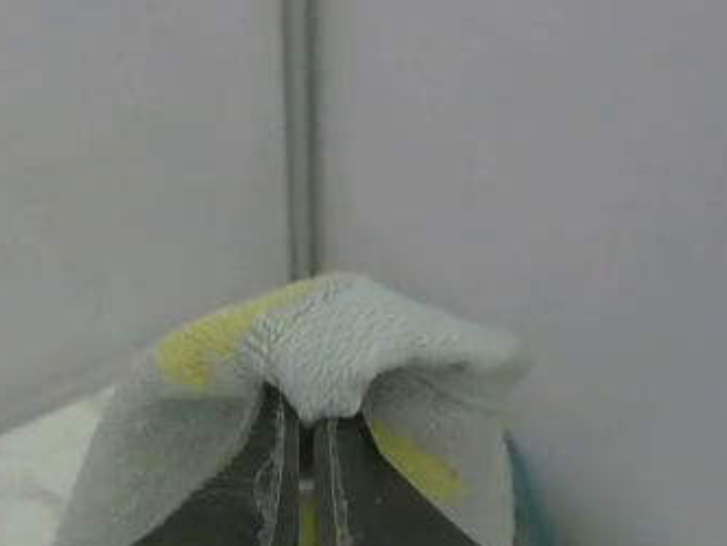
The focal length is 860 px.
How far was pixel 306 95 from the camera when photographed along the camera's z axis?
29.92 inches

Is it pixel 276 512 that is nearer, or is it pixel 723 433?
pixel 276 512

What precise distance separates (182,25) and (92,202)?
0.167 metres

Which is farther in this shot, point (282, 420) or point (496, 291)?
point (496, 291)

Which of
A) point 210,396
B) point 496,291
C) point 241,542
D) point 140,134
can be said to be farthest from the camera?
point 140,134

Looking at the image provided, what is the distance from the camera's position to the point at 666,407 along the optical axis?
531 mm

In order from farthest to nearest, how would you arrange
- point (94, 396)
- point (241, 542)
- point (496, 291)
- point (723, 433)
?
point (94, 396) → point (496, 291) → point (723, 433) → point (241, 542)

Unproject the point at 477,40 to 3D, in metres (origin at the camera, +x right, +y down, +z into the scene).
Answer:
(0.072, -0.148, 0.551)

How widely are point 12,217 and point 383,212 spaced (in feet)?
1.005

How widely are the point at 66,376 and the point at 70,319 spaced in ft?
0.246

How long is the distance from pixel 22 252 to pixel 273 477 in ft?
2.165

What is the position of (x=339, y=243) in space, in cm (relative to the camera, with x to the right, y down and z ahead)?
(-2.5, -2.9, 84.1)

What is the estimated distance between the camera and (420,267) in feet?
2.376

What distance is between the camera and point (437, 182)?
0.651 metres

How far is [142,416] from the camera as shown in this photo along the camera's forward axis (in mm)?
151

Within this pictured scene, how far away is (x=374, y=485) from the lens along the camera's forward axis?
3.81 inches

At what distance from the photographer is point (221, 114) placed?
2.402ft

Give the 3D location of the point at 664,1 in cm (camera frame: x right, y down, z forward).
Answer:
(14.8, -13.4, 42.8)

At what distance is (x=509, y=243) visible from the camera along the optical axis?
60.1 cm

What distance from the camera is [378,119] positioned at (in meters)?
0.687

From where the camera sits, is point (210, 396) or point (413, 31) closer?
point (210, 396)

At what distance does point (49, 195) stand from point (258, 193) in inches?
8.19

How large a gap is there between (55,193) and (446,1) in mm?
346
